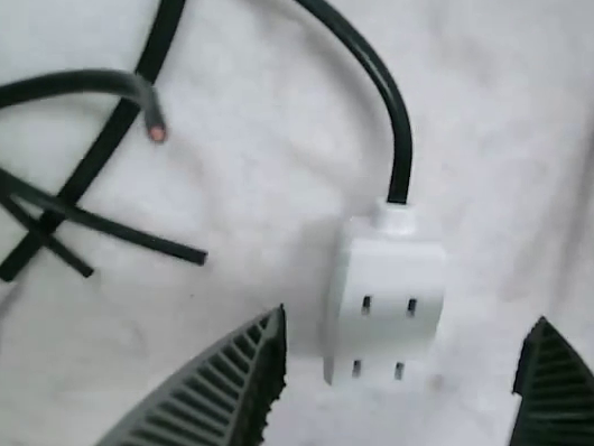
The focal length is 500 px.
Checking the surface at column 372, row 27 against the surface at column 298, row 335, the one with less depth is the surface at column 372, row 27.
Of the surface at column 384, row 175 and the surface at column 10, row 427, the lower depth value goes to the surface at column 384, row 175.
Relative to the camera, the surface at column 288, row 407 sits at a depth of 17.6 centimeters.
From the viewpoint of this photo, the surface at column 495, row 35 is 12.2 centimeters away.
From the surface at column 384, row 175 to the surface at column 495, row 35 it is 4.4 centimeters.
The scene depth at the surface at column 294, row 358 is 16.7 centimeters.
